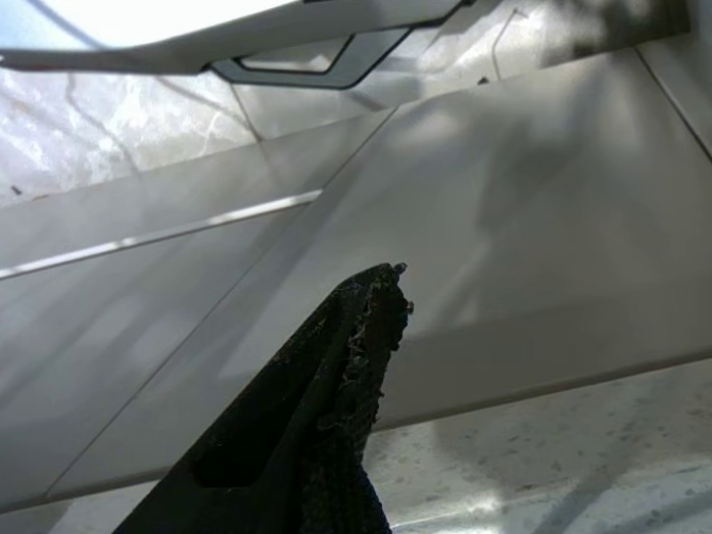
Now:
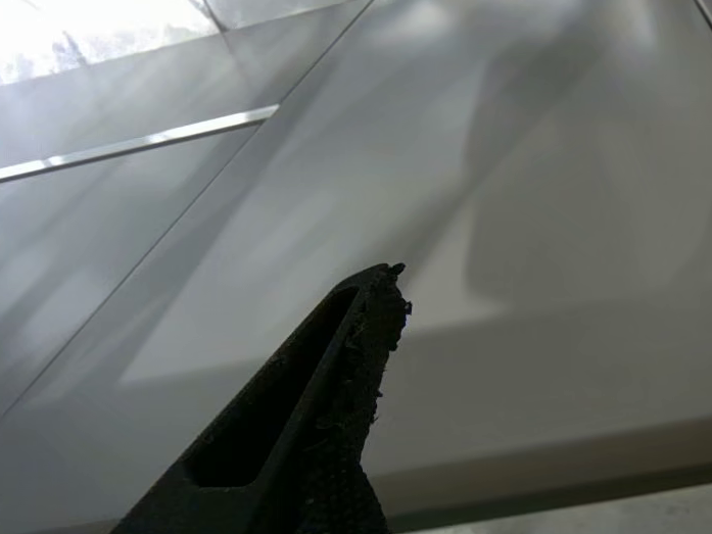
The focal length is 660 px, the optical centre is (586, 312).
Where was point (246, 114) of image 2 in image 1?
[294, 198]
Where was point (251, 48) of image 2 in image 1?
[285, 155]
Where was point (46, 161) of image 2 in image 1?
[119, 242]
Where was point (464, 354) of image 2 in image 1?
[488, 340]
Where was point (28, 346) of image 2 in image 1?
[136, 361]
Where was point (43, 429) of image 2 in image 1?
[161, 411]
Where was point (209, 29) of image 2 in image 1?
[248, 139]
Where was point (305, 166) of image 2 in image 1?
[349, 232]
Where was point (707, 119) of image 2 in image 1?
[671, 183]
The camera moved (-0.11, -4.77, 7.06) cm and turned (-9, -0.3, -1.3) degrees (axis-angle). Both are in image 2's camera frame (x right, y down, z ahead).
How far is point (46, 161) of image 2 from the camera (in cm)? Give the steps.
Match in image 1: (119, 242)
Lens distortion: small
With the camera's turn undone = (119, 242) rotated by (9, 0.3, 1.3) degrees = (113, 124)
Disparity in x = 113 − 46 = 67 px
Pixels from centre = 113 − 586 = -473 px
Depth = (focal length × move right − pixels from centre × move ahead) ÷ disparity = (660 × (-0.11) − (-473) × 7.06) ÷ 67 = (-72.6 − (-3339.38)) ÷ 67 = 3266.78 ÷ 67 = 48.8 cm
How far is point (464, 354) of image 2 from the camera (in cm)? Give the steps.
Match in image 1: (488, 340)
Lens distortion: small
With the camera's turn undone = (488, 340) rotated by (9, 0.3, 1.3) degrees = (492, 234)
Disparity in y = 234 − 354 = -120 px
Pixels from centre = 234 − 312 = -78 px
Depth = (focal length × move down − pixels from centre × move ahead) ÷ disparity = (660 × (-4.77) − (-78) × 7.06) ÷ (-120) = (-3148.2 − (-550.68)) ÷ (-120) = -2597.52 ÷ (-120) = 21.6 cm
